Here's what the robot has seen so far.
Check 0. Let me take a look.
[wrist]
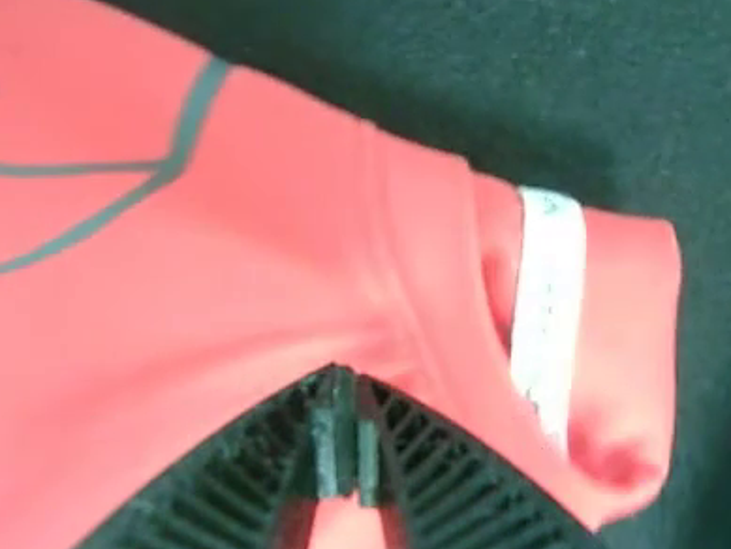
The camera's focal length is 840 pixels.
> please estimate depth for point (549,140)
16.5cm
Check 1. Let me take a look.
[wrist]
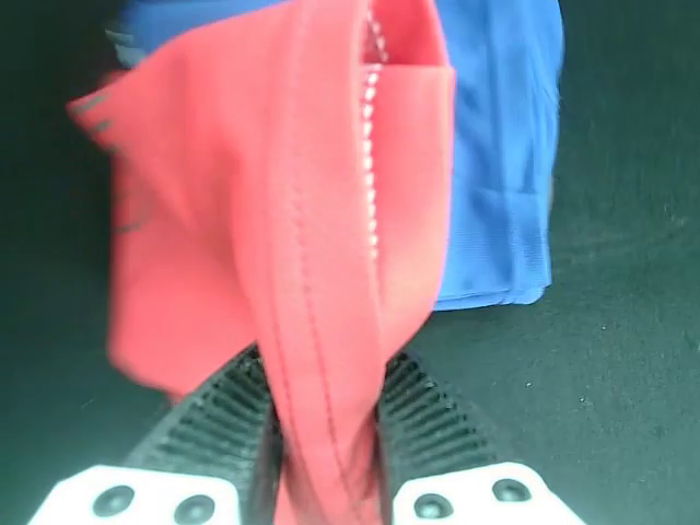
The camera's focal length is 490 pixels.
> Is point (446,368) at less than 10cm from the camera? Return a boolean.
false
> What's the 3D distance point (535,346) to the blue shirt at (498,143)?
11.5cm
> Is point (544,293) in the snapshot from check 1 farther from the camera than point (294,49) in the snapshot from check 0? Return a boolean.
true
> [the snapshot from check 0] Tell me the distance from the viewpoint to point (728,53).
16.3cm
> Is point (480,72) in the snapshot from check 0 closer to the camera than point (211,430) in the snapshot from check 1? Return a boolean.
false
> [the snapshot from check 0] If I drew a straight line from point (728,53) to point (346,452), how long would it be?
10.8cm
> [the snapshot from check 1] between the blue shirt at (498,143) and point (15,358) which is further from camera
point (15,358)
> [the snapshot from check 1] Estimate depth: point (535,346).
26.7cm
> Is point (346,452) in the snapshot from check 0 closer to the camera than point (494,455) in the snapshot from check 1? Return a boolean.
false
